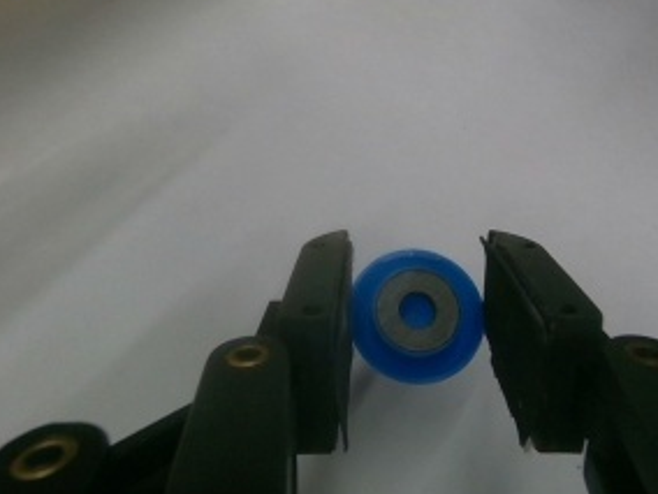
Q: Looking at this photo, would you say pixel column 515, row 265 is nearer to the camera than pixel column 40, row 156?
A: yes
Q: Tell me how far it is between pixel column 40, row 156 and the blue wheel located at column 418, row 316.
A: about 12.7 centimeters
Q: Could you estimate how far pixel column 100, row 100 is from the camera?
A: about 17.0 centimeters
